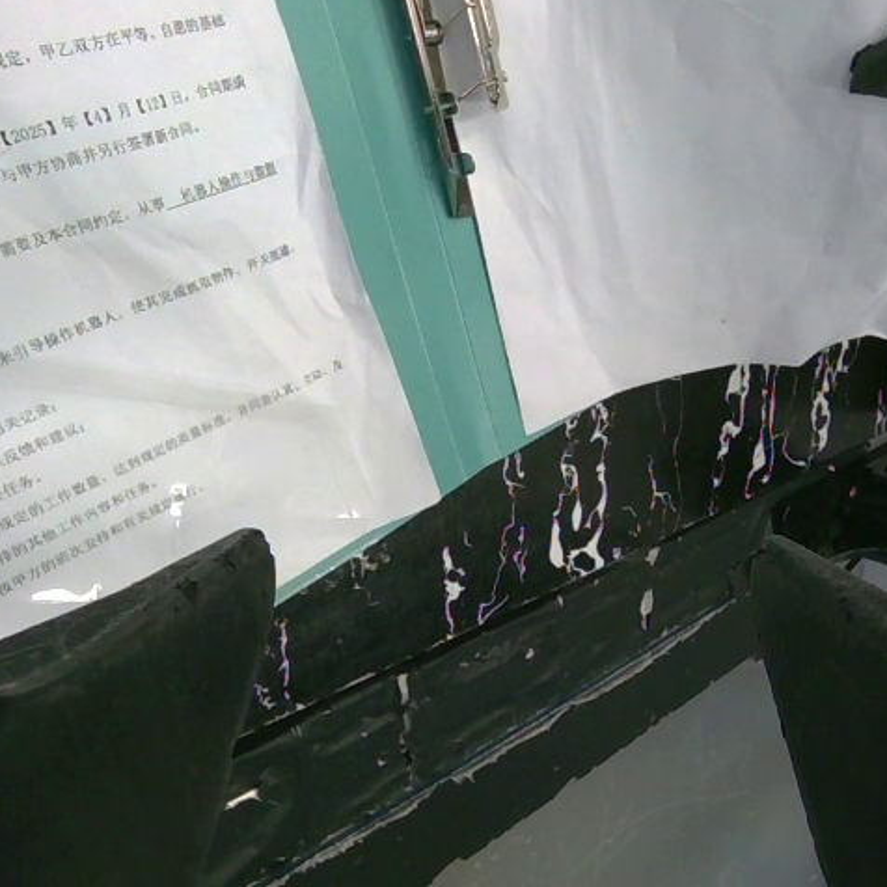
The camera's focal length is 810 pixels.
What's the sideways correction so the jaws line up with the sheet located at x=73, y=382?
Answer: 12.9 centimeters left.
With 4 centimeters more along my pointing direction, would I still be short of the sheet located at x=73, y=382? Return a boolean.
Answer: True
